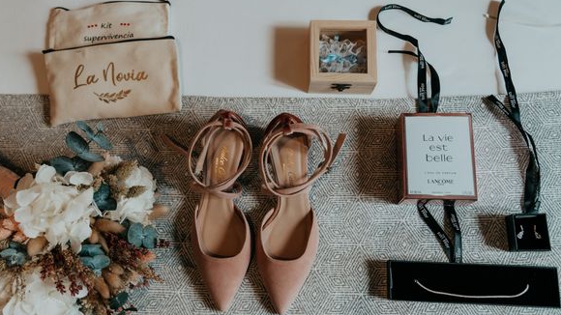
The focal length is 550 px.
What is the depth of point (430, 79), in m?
0.702
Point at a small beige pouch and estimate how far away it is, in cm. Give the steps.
Pixel: (113, 79)
Edges: (49, 87), (177, 72)
Span in pixels = sqrt((177 - 49)^2 + (87 - 72)^2) = 129 px
True span ≈ 16.5 cm
Depth = focal length * true span / span in pixels = 550 * 16.5 / 129 = 70.3 cm
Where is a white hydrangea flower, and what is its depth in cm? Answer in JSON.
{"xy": [37, 304], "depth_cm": 57.6}
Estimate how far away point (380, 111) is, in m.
0.701
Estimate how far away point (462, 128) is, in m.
0.652
